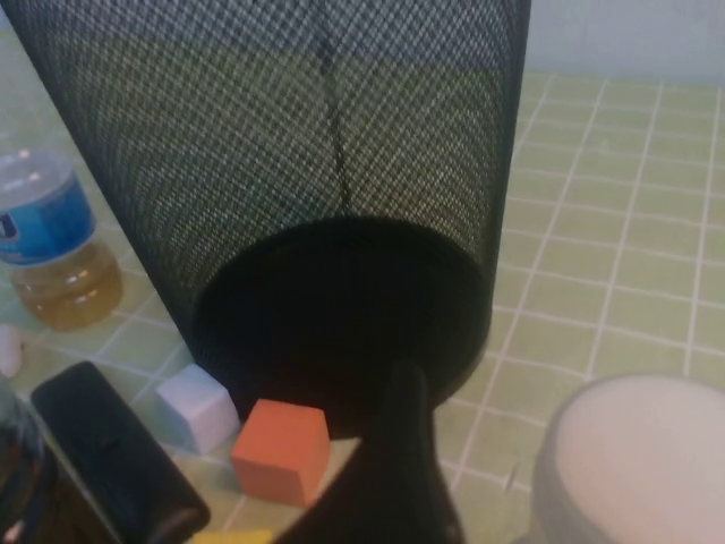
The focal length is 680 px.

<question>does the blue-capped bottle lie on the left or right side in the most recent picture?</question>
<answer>Left</answer>
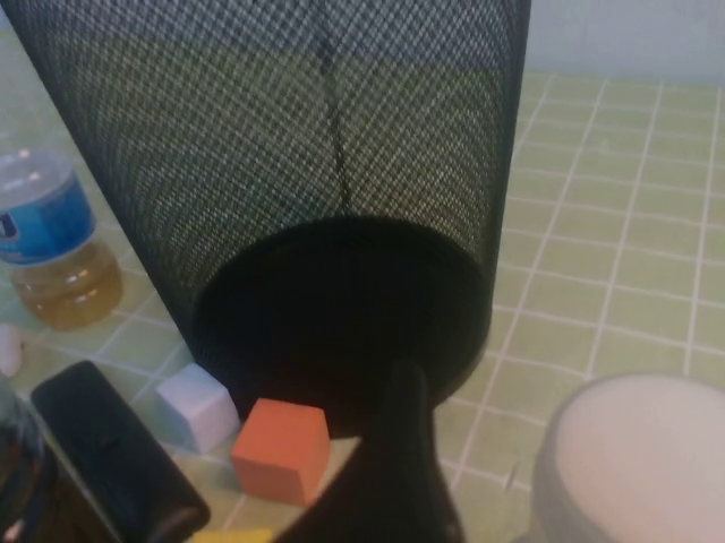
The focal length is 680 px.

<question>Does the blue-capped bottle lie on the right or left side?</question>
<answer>Left</answer>
